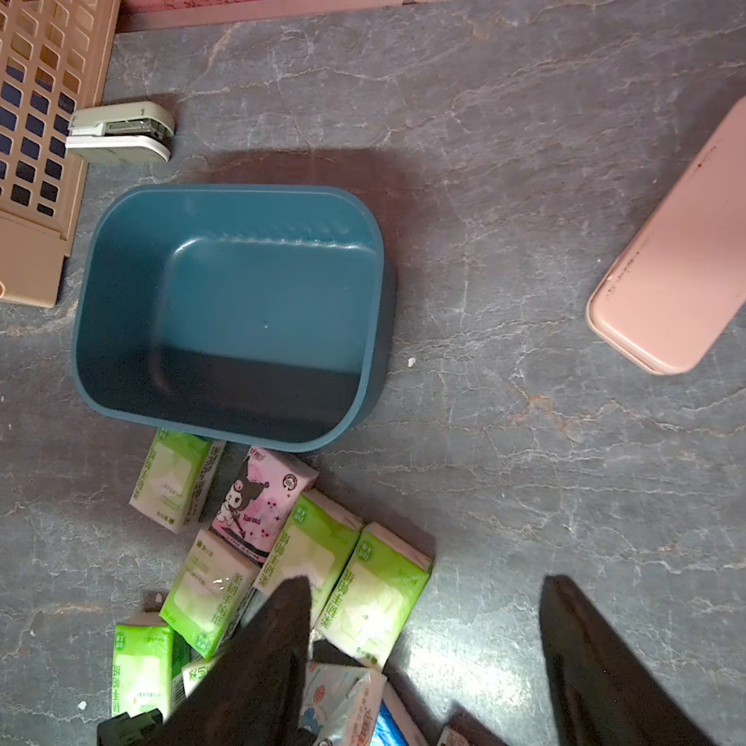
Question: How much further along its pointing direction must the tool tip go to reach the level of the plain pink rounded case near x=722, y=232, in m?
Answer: 0.194 m more.

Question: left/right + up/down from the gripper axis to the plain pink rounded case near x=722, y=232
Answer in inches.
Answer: Move 7.0 in right and 1.7 in up.

